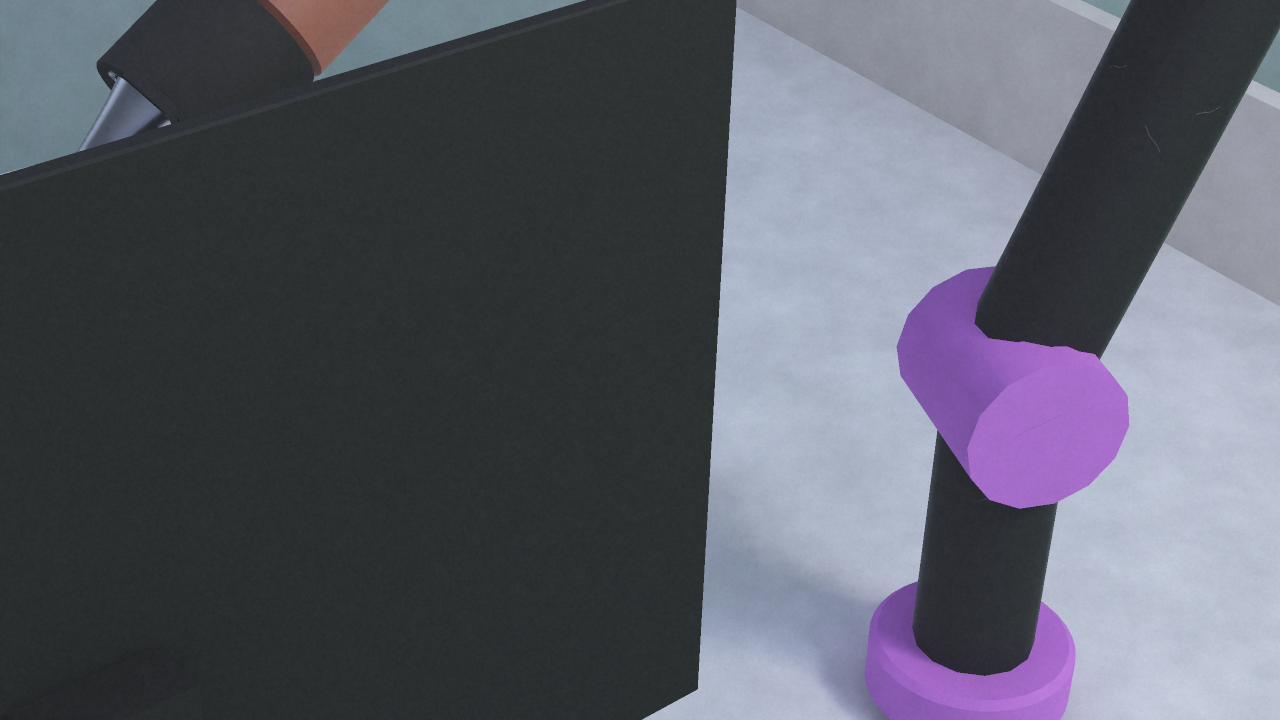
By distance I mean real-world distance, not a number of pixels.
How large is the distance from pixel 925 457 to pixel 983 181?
1.202 feet

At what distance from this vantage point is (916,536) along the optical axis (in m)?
1.216

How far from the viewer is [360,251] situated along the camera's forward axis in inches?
26.78

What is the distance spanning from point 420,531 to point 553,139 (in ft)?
0.497

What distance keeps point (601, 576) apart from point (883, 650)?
11.25 inches

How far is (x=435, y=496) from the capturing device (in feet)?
2.475

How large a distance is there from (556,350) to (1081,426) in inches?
12.46

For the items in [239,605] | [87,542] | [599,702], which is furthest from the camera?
[599,702]

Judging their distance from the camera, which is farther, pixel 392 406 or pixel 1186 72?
pixel 1186 72

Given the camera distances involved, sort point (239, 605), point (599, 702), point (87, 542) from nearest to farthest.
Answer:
point (87, 542) → point (239, 605) → point (599, 702)

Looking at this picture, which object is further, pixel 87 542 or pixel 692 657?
pixel 692 657

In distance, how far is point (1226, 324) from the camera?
1.420 meters

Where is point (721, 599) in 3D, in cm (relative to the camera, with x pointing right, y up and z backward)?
(4.5, -13.2, -116.3)

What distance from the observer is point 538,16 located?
69.2cm

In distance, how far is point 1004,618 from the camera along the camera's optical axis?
104.6cm

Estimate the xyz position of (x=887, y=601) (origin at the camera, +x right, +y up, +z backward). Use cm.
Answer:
(13.0, -12.7, -111.1)

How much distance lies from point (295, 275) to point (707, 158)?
0.173m

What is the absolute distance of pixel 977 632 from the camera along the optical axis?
1.050 m

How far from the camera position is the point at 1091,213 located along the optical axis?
93.4cm

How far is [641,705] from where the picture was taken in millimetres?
895

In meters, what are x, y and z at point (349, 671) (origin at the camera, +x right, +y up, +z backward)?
(-0.106, -0.113, -0.767)

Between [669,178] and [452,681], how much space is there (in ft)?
0.693
